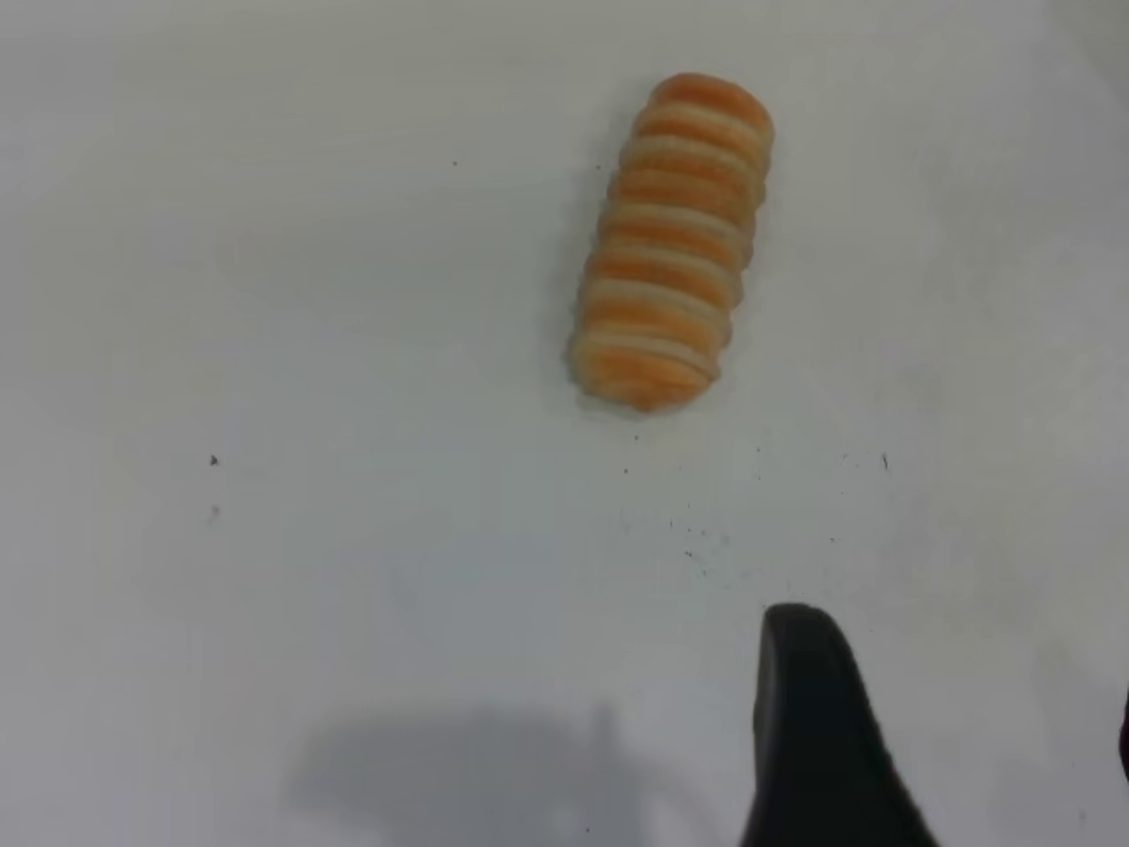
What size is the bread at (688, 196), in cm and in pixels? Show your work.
True span ≈ 14.3 cm
Edges: (628, 404), (722, 81)
Apparent span = √((722 − 628)² + (404 − 81)²) = 336 px
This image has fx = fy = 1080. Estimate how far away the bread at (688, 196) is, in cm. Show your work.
Distance from the camera = focal length × true span ÷ apparent span = 1080 × 14.3 ÷ 336 = 46.0 cm
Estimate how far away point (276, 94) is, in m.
0.478
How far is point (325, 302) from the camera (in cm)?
45.4
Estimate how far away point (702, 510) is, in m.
0.439
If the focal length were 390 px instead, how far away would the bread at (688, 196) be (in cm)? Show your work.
Distance from the camera = focal length × true span ÷ apparent span = 390 × 14.3 ÷ 336 = 16.6 cm
